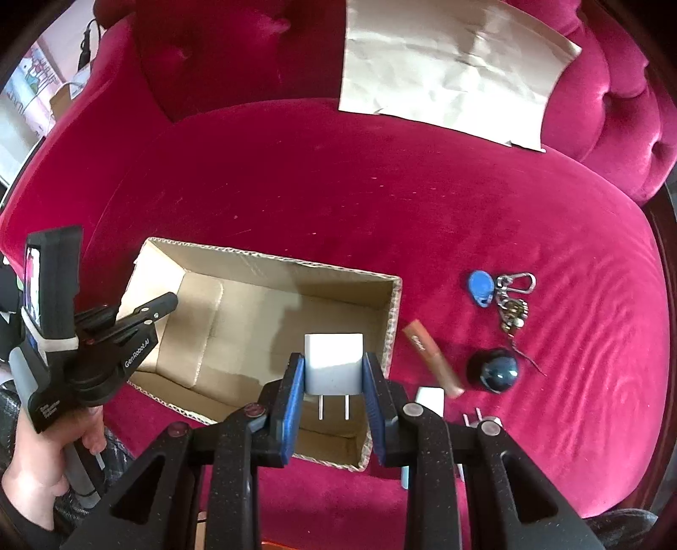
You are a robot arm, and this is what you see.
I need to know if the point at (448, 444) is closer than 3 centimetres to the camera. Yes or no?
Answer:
no
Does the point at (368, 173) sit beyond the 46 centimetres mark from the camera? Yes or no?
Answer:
no
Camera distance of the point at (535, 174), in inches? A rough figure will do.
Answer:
10
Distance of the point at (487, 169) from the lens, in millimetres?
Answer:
268
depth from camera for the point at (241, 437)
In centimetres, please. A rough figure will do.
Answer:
6
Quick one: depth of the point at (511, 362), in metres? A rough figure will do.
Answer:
0.16
